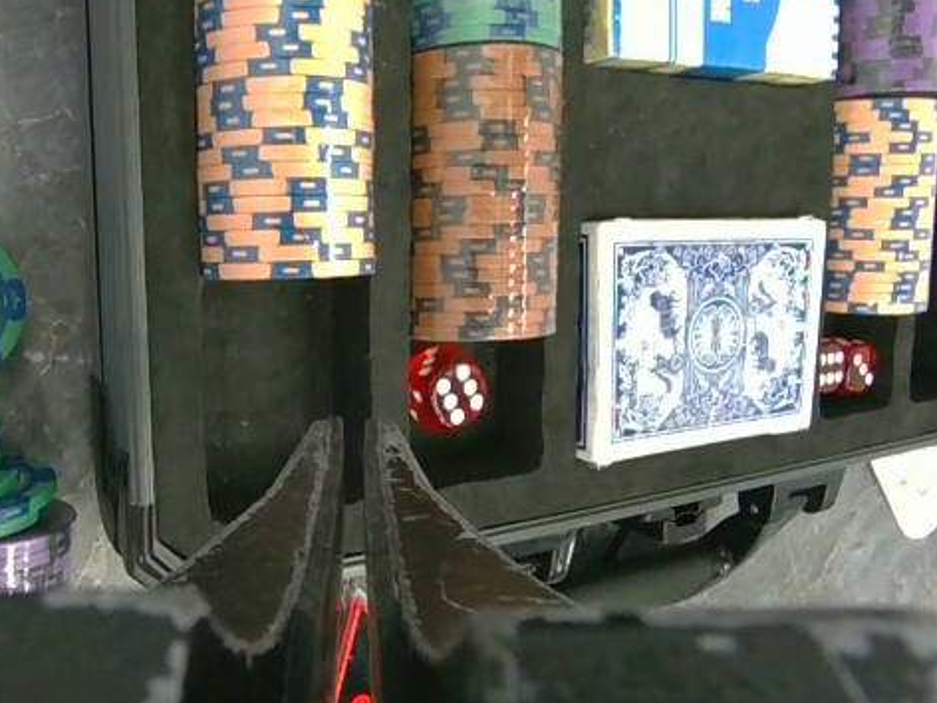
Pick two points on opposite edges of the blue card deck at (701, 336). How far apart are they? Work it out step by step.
True size ≈ 6.5 cm
Edge pixels: (701, 221), (701, 445)
Apparent size = 445 − 221 = 224 px
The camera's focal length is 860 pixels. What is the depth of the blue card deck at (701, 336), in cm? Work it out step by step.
Depth = focal length × true size ÷ apparent size = 860 × 6.5 ÷ 224 = 25.0 cm
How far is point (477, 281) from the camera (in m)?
0.20
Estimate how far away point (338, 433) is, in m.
0.14
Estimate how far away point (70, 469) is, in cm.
22.6
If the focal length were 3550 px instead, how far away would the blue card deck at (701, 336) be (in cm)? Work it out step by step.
Depth = focal length × true size ÷ apparent size = 3550 × 6.5 ÷ 224 = 103.0 cm
